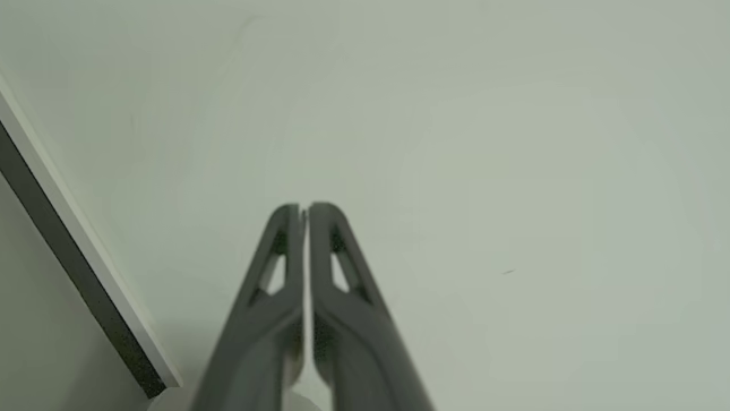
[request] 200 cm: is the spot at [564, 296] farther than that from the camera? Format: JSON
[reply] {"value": false}
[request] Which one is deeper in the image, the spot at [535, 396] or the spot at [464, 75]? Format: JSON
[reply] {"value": "spot at [535, 396]"}
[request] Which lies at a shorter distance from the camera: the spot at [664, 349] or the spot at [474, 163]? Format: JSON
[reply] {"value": "spot at [474, 163]"}
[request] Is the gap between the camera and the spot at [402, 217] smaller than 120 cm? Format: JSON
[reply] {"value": true}
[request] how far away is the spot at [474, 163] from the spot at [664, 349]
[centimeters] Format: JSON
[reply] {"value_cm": 42.9}
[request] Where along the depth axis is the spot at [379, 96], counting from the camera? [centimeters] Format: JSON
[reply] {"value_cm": 62.2}
